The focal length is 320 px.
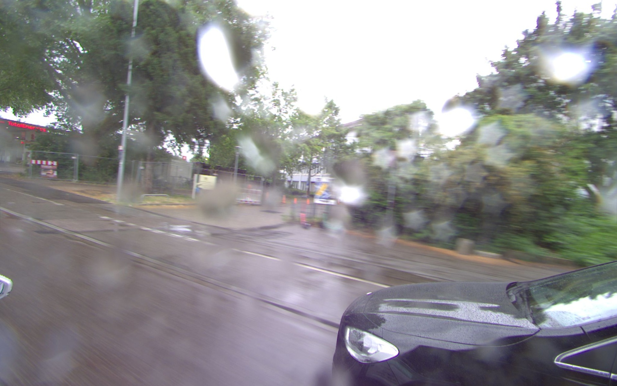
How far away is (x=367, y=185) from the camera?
1200cm

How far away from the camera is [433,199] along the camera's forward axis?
34.7 ft

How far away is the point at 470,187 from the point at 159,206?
1363 cm

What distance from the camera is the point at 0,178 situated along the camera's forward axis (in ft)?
69.5

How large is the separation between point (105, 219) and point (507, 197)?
1245 centimetres

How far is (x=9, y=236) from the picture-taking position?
21.8 feet

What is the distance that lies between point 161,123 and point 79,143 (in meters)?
19.7

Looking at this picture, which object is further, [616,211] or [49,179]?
[49,179]

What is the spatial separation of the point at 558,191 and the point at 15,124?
57.8 meters

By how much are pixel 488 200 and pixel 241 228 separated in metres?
8.42

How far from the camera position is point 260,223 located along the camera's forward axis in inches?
524

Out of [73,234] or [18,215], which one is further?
[18,215]

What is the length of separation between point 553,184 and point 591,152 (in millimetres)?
9941

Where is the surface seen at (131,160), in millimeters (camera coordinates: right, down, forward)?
(-15270, -3413, 27114)

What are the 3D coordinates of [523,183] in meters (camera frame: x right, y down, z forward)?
(6.13, -0.51, 9.12)

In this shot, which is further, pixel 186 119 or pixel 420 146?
pixel 186 119

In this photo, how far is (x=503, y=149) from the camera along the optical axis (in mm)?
11097

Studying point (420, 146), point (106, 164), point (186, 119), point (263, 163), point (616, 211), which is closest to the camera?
point (420, 146)

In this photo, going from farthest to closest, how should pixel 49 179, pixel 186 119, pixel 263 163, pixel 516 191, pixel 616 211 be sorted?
pixel 263 163 → pixel 49 179 → pixel 616 211 → pixel 186 119 → pixel 516 191

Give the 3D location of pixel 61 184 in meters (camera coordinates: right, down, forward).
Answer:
(-15.88, -1.04, 20.31)

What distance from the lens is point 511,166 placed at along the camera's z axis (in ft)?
29.3

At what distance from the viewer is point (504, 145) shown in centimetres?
1128

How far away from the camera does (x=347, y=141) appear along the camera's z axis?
136 ft
